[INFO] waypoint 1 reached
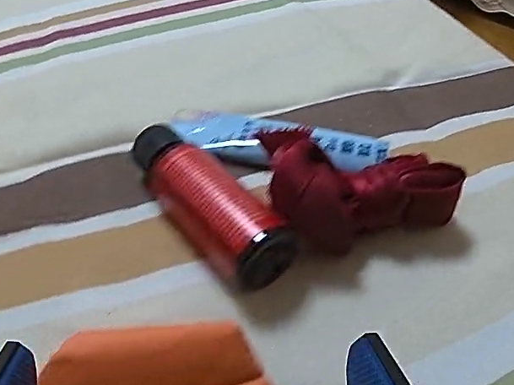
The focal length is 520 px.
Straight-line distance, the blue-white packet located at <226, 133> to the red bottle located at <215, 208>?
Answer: roughly 5 cm
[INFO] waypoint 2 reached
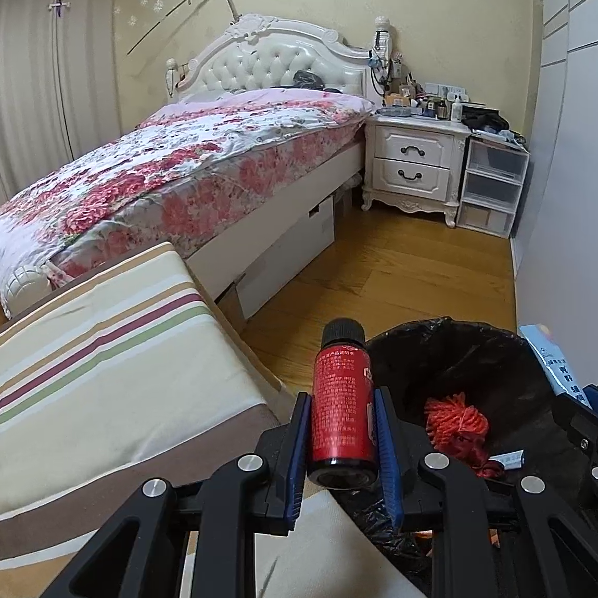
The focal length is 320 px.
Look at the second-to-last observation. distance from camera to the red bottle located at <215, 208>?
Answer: roughly 16 cm
